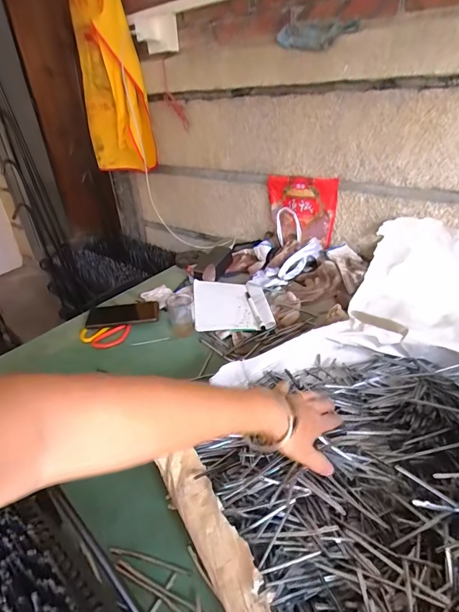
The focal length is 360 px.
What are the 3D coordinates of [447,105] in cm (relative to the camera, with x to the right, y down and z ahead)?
(45.2, -41.6, 74.3)

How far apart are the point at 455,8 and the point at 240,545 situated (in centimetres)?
95.4

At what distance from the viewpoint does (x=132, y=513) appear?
451 millimetres

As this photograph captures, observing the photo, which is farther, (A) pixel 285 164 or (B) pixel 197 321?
(A) pixel 285 164

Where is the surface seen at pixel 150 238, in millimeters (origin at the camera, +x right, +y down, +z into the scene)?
(-337, -290, 1525)

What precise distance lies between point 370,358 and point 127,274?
953 millimetres

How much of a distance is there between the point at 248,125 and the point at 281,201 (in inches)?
9.95

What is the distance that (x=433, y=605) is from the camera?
316 millimetres

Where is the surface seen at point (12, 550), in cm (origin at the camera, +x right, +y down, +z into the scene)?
(-18.6, 21.0, 30.7)

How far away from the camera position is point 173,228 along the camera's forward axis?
55.50 inches

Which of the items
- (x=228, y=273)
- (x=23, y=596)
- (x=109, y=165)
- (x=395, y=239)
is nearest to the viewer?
(x=23, y=596)

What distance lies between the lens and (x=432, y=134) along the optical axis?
78.0cm

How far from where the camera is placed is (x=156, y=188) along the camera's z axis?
138.5 cm

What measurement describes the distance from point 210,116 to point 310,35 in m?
0.407

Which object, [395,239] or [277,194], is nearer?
[395,239]

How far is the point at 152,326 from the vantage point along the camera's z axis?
31.51 inches

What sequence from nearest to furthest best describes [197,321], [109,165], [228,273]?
[197,321]
[228,273]
[109,165]

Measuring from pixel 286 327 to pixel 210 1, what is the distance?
31.96 inches

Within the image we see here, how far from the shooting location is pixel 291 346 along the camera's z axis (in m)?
0.629

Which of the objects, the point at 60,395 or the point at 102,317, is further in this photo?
the point at 102,317

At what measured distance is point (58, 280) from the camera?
1.477 m

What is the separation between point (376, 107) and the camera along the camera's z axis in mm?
832

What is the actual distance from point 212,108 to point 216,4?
0.854ft
